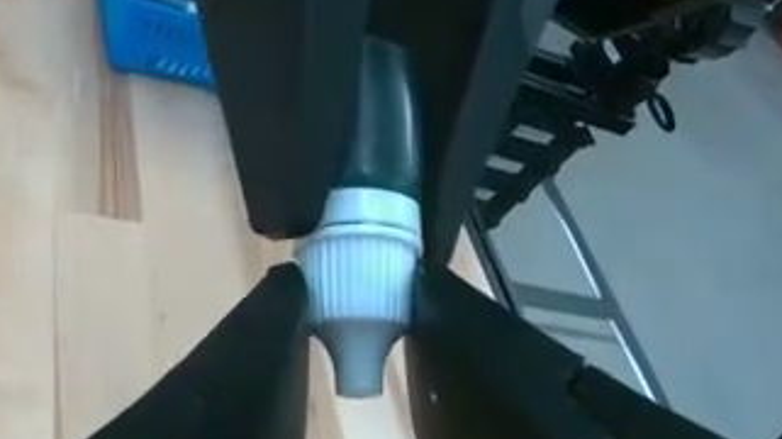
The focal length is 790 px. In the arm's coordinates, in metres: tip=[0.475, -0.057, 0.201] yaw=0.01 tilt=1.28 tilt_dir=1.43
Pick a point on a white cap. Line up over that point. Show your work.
White cap: at (359, 257)
Where the gripper would land: (363, 296)
Error right in the picture ≈ -0.006 m
Error up in the picture ≈ -0.003 m
Picture right, in the arm's axes = (cos(yaw), sin(yaw)) = (cos(0.01), sin(0.01)) = (1.000, 0.010)
Picture up, in the arm's axes = (-sin(yaw), cos(yaw)) = (-0.010, 1.000)
Move = error right * picture right + error up * picture up = -0.006 * (1.000, 0.010) + (-0.003) * (-0.010, 1.000) = (-0.006, -0.003) m
New position = tip + move = (0.475, -0.057) + (-0.006, -0.003) = (0.469, -0.060) m
Distance to move = sqrt((-0.006)^2 + (-0.003)^2) = 0.007 m
Lined up to begin with (within 0.02 m)? 0.007 < 0.02, so yes
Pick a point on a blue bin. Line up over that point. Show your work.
Blue bin: at (152, 30)
Where the gripper would land: (363, 296)
Error right in the picture ≈ -0.017 m
Error up in the picture ≈ 0.310 m
Picture right, in the arm's axes = (cos(yaw), sin(yaw)) = (cos(0.01), sin(0.01)) = (1.000, 0.010)
Picture up, in the arm's axes = (-sin(yaw), cos(yaw)) = (-0.010, 1.000)
Move = error right * picture right + error up * picture up = -0.017 * (1.000, 0.010) + 0.310 * (-0.010, 1.000) = (-0.020, 0.310) m
New position = tip + move = (0.475, -0.057) + (-0.020, 0.310) = (0.455, 0.253) m
Distance to move = sqrt((-0.020)^2 + 0.310^2) = 0.311 m
Lined up to begin with (within 0.02 m)? 0.311 >= 0.02, so no
